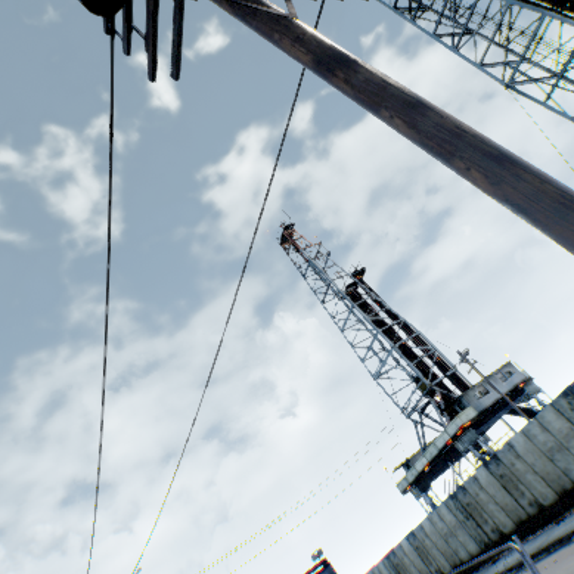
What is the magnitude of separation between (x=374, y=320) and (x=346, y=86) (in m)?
53.1

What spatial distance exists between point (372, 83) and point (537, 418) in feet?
77.2

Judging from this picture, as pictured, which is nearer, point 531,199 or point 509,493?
point 531,199

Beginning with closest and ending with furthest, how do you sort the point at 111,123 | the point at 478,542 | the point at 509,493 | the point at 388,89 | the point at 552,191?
the point at 552,191 < the point at 388,89 < the point at 111,123 < the point at 509,493 < the point at 478,542

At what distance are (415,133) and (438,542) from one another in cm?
3400

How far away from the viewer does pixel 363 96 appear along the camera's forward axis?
8.22 ft

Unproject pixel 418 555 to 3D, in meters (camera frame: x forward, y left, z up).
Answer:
(33.41, -8.38, -17.04)

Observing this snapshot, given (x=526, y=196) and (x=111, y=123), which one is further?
(x=111, y=123)

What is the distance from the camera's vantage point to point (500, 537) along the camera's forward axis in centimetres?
2679

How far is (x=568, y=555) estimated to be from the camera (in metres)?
17.6

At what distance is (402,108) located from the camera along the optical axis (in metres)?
2.36

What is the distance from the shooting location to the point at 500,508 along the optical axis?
26062 millimetres

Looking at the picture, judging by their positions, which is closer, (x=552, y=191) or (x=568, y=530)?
(x=552, y=191)

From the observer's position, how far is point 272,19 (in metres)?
2.91

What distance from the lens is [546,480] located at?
76.1 ft

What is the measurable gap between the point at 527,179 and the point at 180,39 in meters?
3.74

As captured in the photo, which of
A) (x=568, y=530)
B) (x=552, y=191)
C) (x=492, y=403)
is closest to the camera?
(x=552, y=191)

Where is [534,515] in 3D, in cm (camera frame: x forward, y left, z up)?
(2445, -1165, -1055)

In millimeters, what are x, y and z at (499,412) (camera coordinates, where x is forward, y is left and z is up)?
(41206, -17300, -9851)

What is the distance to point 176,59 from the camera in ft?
14.8

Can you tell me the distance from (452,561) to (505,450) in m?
10.4

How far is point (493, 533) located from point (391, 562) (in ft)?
38.8

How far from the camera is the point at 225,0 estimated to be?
3212 millimetres
